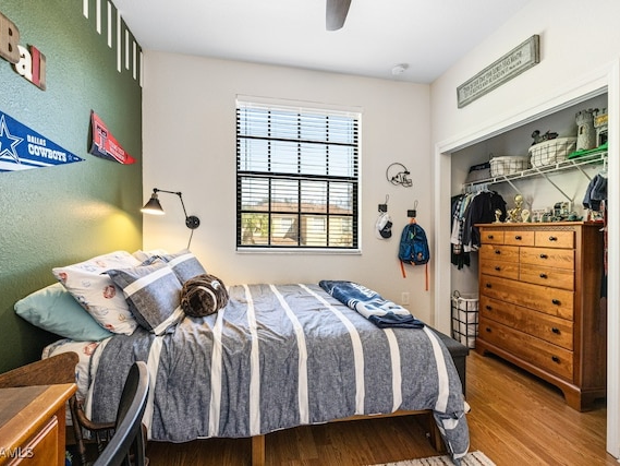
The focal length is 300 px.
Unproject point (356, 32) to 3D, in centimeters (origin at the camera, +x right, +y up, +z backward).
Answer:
(37, 161, -239)

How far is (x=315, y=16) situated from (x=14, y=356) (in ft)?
8.70

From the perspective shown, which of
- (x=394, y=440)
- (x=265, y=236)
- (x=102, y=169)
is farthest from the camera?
(x=265, y=236)

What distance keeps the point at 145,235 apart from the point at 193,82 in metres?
1.47

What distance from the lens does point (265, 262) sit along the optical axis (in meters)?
2.90

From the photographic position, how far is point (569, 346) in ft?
6.63

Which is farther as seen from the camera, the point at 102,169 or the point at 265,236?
the point at 265,236

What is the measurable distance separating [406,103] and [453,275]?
191 cm

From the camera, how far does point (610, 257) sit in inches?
62.5

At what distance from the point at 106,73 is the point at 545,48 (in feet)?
9.67

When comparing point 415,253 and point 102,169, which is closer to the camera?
point 102,169

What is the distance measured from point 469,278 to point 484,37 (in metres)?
2.27

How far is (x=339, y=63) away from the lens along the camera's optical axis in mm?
2846

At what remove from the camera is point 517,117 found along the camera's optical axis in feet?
7.19

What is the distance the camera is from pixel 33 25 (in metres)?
1.32

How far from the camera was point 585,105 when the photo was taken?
7.98ft

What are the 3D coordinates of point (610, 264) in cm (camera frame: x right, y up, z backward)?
(158, -17, -159)

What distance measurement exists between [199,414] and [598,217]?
2.77 metres

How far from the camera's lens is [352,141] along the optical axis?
313 centimetres

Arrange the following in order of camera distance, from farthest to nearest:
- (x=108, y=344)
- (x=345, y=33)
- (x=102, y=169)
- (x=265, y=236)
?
1. (x=265, y=236)
2. (x=345, y=33)
3. (x=102, y=169)
4. (x=108, y=344)

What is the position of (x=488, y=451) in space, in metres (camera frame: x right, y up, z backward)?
(0.93, -1.13, -1.56)

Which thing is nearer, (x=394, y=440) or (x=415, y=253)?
(x=394, y=440)

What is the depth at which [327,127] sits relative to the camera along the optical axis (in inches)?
121
